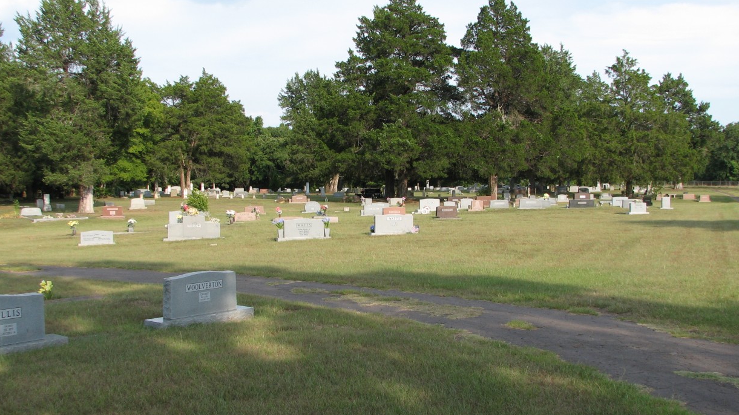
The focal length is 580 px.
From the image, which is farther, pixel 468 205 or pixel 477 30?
pixel 477 30

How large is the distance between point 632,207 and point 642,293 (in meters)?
27.2

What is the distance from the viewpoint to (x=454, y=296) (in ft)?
34.1

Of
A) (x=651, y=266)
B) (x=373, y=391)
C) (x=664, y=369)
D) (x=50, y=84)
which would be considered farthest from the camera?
(x=50, y=84)

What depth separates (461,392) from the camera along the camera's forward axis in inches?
186

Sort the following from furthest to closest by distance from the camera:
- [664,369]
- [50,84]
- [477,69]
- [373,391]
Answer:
1. [477,69]
2. [50,84]
3. [664,369]
4. [373,391]

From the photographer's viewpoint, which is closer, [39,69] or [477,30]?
[39,69]

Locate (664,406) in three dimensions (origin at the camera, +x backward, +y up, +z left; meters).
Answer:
(-4.52, -1.52, -2.24)

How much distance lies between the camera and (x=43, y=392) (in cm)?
465

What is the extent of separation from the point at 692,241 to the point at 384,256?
10.5 m

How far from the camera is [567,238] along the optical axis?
20617mm

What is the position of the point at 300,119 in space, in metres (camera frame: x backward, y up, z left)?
(-71.81, 10.88, 8.53)

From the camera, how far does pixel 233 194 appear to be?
228ft

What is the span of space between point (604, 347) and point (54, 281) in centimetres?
1148

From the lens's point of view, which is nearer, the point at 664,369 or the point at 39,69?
the point at 664,369

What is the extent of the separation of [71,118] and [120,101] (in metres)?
3.62

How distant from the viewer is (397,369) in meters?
5.33

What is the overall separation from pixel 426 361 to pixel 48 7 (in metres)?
45.8

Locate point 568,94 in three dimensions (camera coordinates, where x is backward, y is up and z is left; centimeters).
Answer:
(-7086, 1367, -2389)

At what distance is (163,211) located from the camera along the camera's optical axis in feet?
147

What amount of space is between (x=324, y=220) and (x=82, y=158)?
27.4 meters

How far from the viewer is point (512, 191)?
5947cm

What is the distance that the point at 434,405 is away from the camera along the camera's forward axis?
4.44 meters
